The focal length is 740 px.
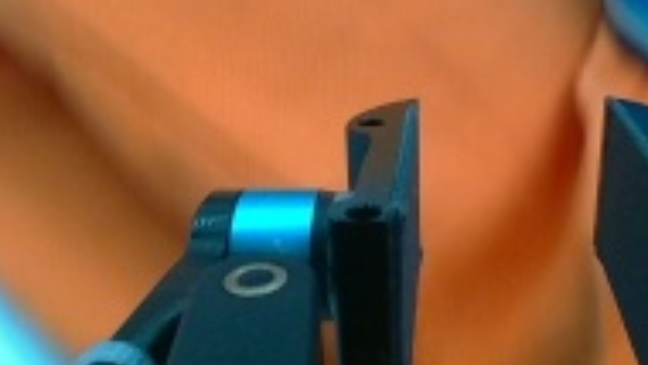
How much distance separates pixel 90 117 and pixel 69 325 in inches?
1.80

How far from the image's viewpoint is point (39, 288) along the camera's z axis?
139 mm

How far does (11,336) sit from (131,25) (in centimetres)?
6.6

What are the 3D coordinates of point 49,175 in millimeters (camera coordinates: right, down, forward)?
(-53, -2, 155)

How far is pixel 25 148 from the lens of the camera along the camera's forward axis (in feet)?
0.52

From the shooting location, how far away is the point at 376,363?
8.4 centimetres

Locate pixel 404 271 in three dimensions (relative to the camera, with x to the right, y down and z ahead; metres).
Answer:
(0.009, 0.010, 0.084)

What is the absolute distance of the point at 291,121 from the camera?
0.546ft

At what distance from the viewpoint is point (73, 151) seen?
15.9 centimetres

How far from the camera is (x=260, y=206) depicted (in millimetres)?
88

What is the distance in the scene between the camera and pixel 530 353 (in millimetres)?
135

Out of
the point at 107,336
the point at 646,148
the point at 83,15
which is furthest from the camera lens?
the point at 83,15

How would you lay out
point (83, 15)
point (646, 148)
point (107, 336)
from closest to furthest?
point (646, 148) → point (107, 336) → point (83, 15)

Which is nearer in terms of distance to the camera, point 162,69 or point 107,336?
point 107,336

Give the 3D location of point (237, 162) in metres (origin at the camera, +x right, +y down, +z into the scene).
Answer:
(-0.016, -0.004, 0.151)

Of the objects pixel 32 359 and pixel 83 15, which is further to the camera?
pixel 83 15

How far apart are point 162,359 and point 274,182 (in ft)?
0.26

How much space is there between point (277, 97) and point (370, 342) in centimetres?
9.5

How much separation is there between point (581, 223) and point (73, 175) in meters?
0.11

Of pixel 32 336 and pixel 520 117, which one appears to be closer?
pixel 32 336

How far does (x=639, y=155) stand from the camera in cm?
9.1

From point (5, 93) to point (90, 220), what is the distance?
0.134 ft

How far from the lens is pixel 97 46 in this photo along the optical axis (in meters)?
0.16
